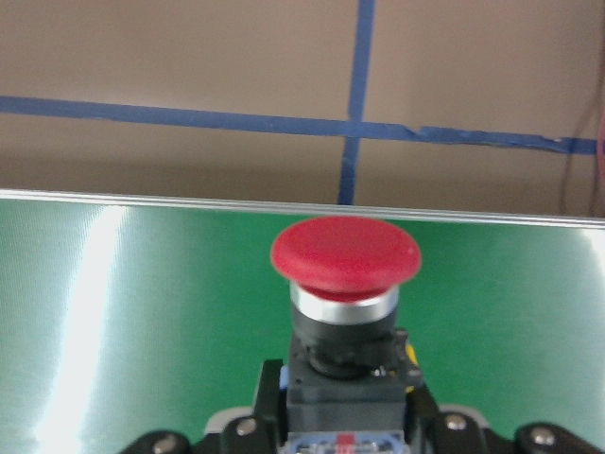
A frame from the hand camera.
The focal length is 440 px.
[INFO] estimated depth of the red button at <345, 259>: 0.127 meters
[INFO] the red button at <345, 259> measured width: 0.046 meters
